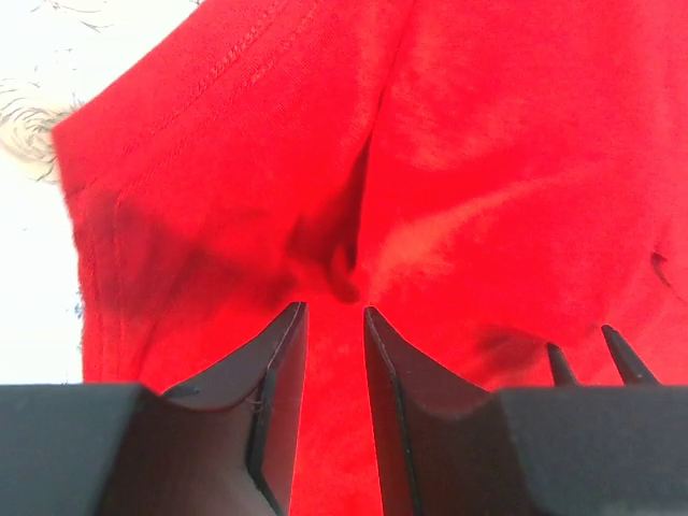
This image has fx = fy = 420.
The red cloth at x=462, y=167 is located 7.1cm from the end effector's fingertips.
